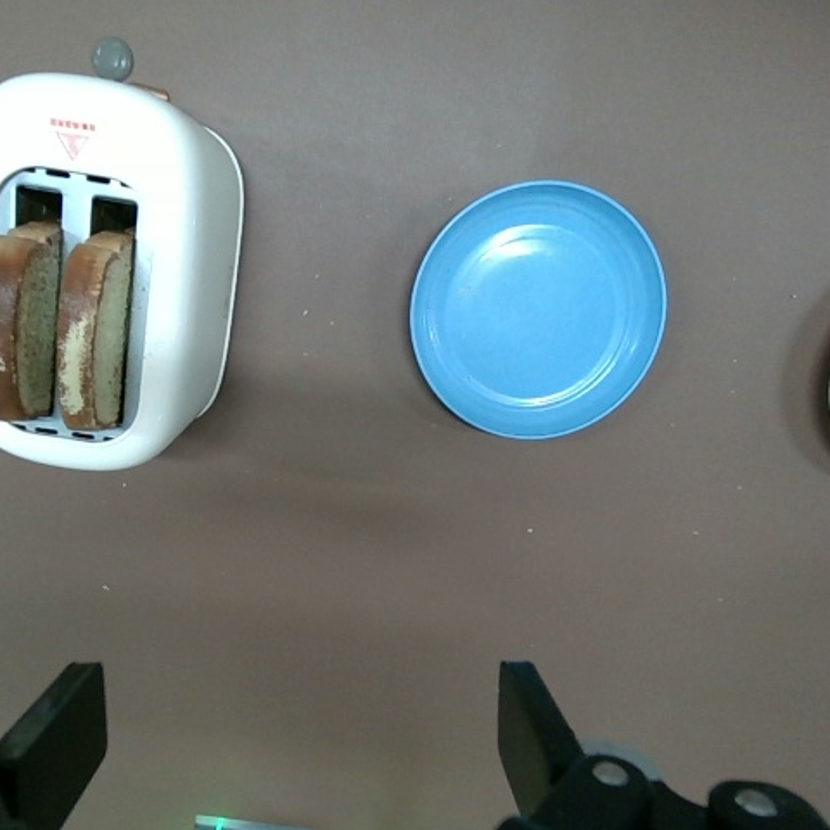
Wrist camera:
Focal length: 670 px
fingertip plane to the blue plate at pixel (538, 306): 38 cm
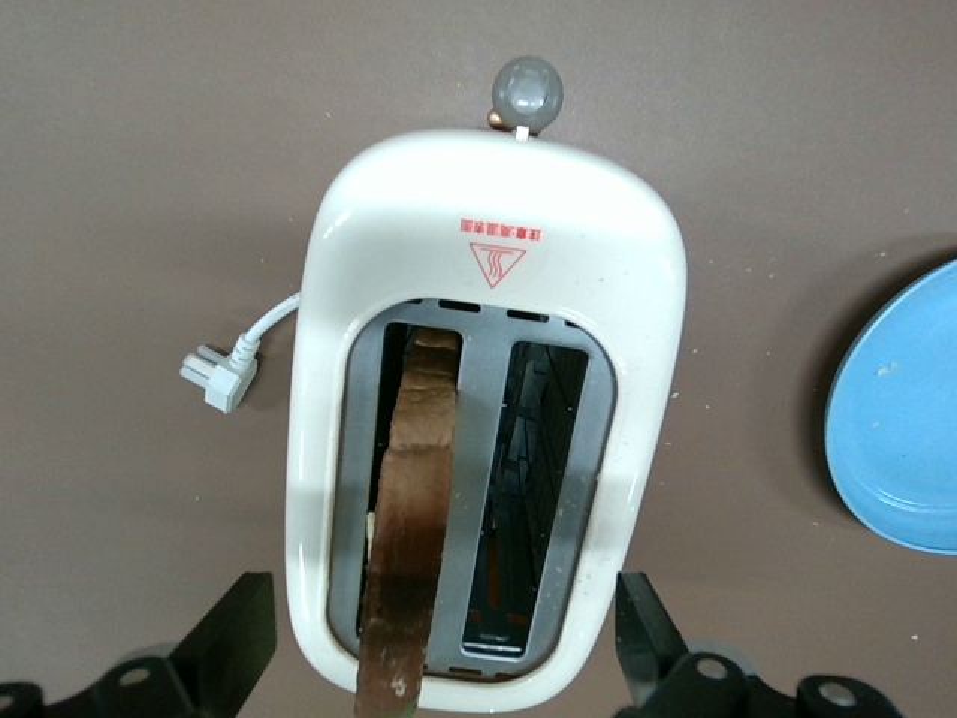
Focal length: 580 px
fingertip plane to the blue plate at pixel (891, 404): 19 cm
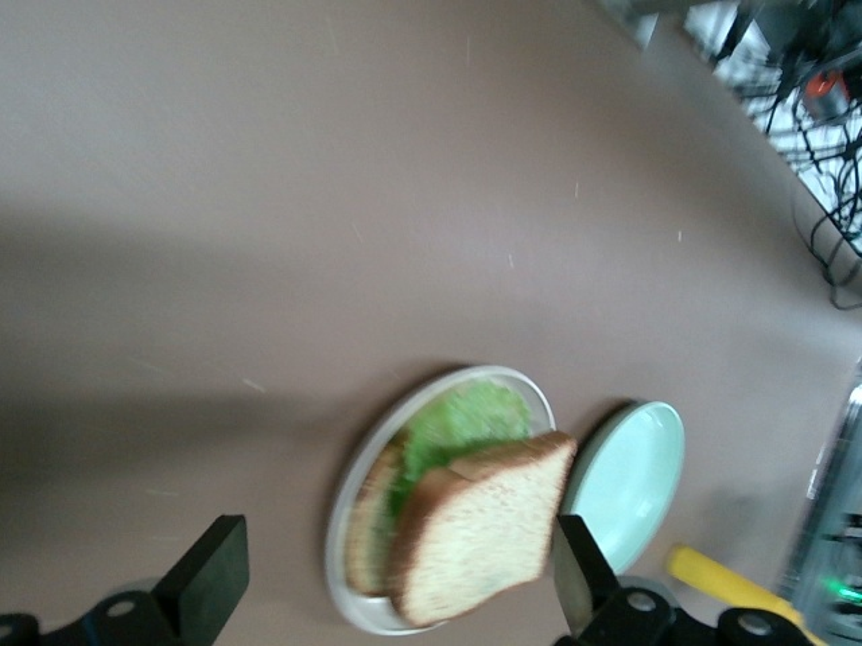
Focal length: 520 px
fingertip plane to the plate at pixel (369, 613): 17 cm
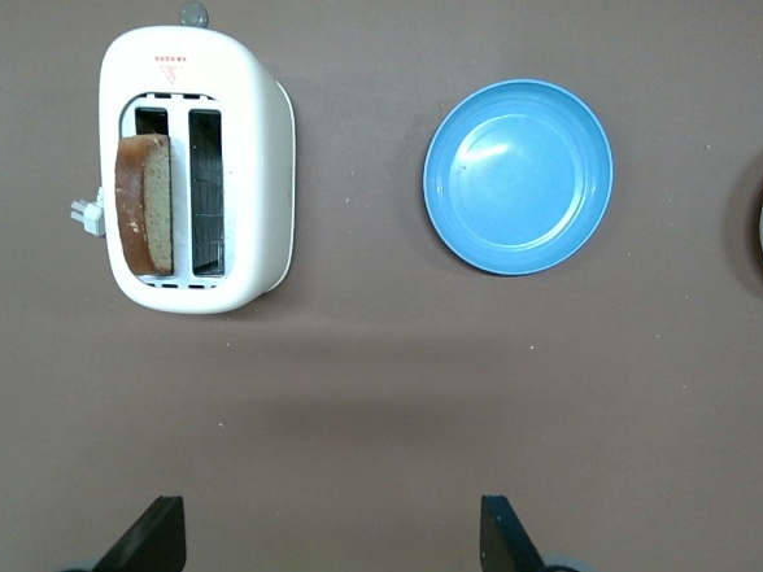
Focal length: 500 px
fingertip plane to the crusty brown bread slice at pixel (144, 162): 20 cm
